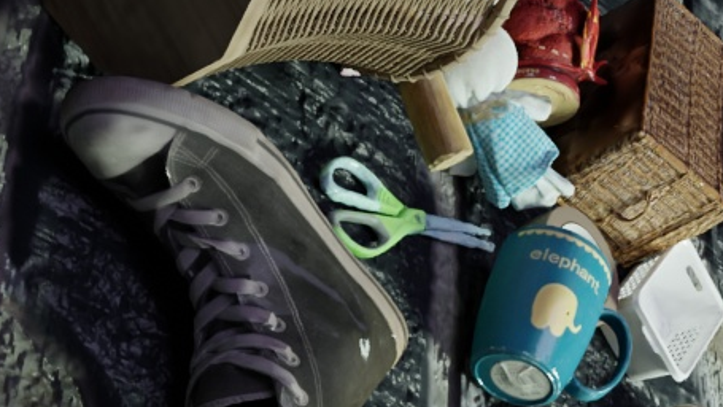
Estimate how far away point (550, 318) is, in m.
0.954
